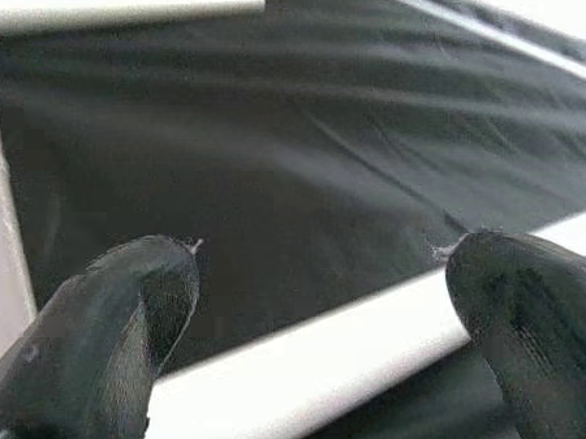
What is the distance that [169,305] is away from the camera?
84 mm

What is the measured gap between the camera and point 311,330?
0.770 ft

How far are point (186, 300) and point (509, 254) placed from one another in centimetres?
5.5

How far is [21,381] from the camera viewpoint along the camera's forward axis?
5.8 centimetres

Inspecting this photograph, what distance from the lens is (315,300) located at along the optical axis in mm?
278

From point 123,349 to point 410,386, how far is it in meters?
0.199

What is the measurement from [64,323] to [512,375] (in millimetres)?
64

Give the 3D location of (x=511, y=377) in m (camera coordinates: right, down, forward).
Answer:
(0.033, 0.024, 0.081)

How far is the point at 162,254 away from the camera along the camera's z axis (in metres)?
0.084

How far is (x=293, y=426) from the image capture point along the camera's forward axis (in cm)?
20.0

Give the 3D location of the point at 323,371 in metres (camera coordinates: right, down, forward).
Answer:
(0.012, 0.062, 0.215)

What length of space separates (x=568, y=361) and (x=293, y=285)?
22.2 centimetres

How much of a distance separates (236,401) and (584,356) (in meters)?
0.155

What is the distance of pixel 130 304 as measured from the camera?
6.9 cm

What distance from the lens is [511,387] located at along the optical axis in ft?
0.265

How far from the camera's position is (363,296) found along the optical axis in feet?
0.938

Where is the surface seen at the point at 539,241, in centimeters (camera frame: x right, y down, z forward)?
(3.9, 0.3, 8.4)
